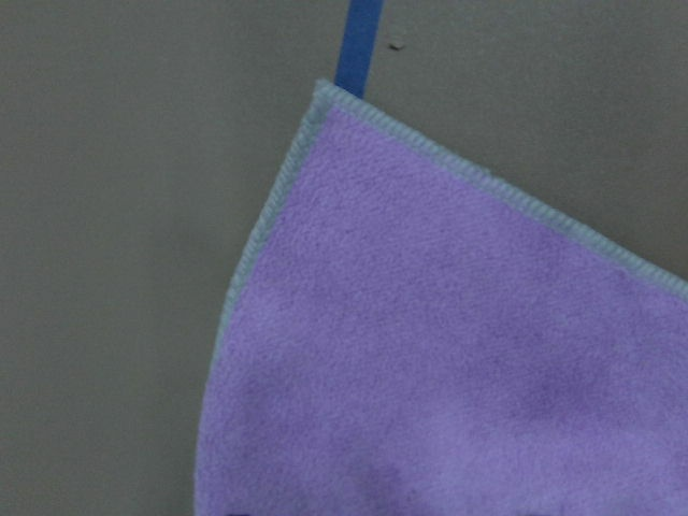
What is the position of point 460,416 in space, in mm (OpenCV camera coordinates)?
(38, 53, 165)

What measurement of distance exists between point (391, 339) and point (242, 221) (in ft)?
0.209

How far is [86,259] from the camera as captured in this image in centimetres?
17.4

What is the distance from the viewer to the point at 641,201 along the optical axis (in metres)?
0.155

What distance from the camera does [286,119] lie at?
0.161 meters

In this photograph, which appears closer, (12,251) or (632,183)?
(632,183)

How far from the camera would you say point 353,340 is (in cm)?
16.6

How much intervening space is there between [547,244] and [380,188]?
0.056 m

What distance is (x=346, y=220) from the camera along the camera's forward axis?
0.531ft

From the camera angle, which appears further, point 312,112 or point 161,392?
point 161,392

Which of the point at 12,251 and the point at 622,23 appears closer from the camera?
the point at 622,23

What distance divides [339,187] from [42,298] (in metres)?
0.114

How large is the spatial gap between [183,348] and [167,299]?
0.73 inches

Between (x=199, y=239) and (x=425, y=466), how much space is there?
107mm

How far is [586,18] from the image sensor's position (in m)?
0.148

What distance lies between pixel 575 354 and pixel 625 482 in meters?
0.048

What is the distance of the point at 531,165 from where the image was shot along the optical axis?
0.156 meters

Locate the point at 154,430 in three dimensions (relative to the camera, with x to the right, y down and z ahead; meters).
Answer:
(-0.070, 0.064, 0.183)

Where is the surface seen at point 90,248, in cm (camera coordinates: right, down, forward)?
(-8.9, -0.3, 17.4)

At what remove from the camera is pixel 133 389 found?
18.1 cm

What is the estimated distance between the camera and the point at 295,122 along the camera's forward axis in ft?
0.527
